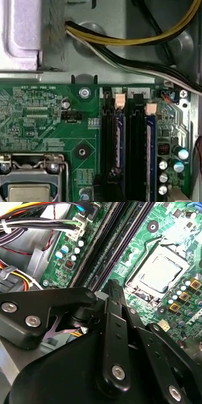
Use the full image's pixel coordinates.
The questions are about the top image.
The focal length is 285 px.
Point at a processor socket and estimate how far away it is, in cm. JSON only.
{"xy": [29, 197], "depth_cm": 20.2}
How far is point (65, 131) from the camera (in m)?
0.209
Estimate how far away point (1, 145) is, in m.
0.207
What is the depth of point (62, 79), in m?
0.216
